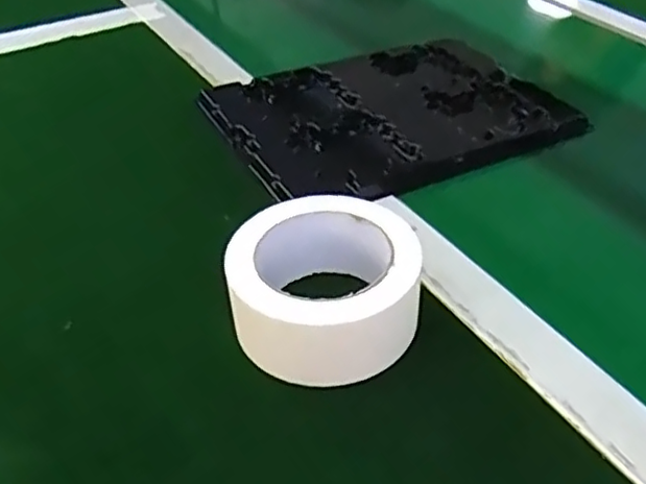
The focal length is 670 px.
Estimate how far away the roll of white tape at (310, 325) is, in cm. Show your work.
Endpoints: (223, 273), (421, 273)
True span ≈ 12.1 cm
Apparent span = 421 − 223 = 198 px
Depth = focal length × true span / apparent span = 670 × 12.1 / 198 = 40.9 cm
